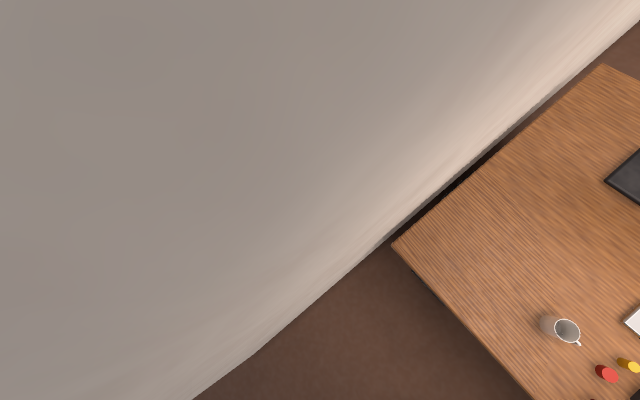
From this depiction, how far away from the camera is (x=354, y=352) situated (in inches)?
74.74

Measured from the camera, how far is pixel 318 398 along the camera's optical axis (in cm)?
186.1

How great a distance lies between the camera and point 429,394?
172.6 cm

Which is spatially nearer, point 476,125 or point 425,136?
point 425,136

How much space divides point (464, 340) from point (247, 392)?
71.33 inches

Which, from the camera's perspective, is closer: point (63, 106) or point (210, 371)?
point (63, 106)

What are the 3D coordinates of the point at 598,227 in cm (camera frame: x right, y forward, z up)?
(141.6, 118.8, -14.0)

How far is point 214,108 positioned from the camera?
0.353 feet

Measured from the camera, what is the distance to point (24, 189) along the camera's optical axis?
84 mm

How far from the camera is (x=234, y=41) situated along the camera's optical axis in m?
0.092

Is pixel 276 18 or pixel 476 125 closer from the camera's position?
pixel 276 18

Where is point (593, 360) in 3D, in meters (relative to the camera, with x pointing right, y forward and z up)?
(1.236, 1.056, -0.725)

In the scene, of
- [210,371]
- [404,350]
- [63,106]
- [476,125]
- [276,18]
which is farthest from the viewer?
[404,350]

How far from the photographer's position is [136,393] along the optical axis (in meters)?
0.408

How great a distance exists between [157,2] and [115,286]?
0.557 ft

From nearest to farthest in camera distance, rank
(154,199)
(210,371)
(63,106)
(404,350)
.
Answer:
(63,106)
(154,199)
(210,371)
(404,350)

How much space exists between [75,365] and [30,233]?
7.39 inches

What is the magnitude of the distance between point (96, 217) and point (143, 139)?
0.048 metres

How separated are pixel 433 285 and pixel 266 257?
1.236 m

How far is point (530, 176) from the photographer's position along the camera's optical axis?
131.7 cm

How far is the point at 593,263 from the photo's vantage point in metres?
1.152

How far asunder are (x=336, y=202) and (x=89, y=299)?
0.258m

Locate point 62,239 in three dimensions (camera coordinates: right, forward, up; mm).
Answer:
(-118, 107, -18)
